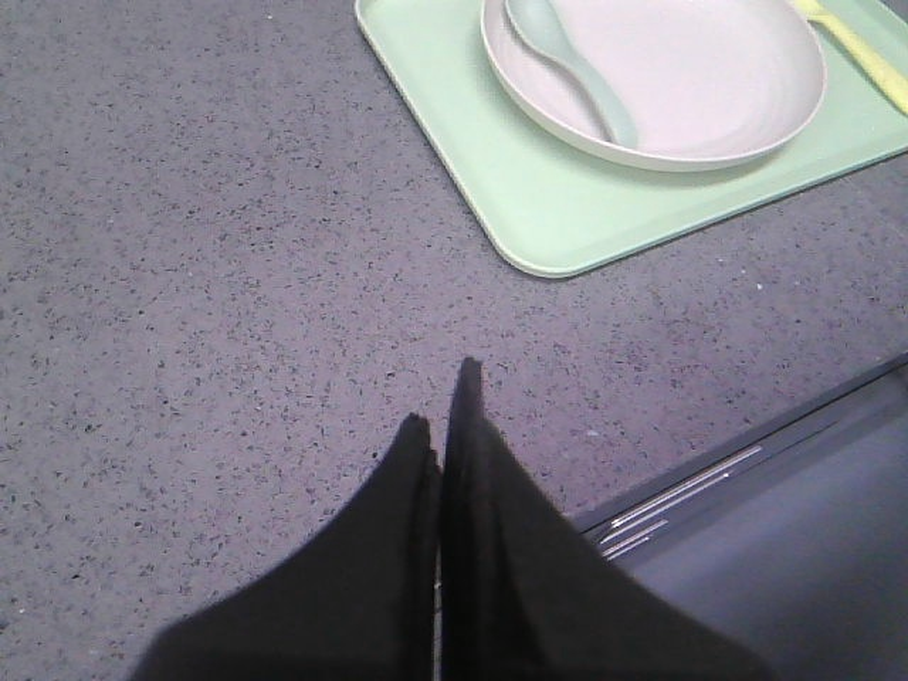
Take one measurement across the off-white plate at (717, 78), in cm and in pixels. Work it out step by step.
Physical span ≈ 20.4 cm
Opposite edges: (504, 85), (825, 85)
Span in the image = 825 − 504 = 321 px
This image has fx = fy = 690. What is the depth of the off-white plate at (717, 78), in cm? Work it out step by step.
Distance from the camera = focal length × physical span / span in the image = 690 × 20.4 / 321 = 43.9 cm
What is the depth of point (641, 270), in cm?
39.0
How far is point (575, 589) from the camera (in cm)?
7.0
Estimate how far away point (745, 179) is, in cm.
43.0
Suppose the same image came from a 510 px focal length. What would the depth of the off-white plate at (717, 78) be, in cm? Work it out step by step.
Distance from the camera = focal length × physical span / span in the image = 510 × 20.4 / 321 = 32.4 cm
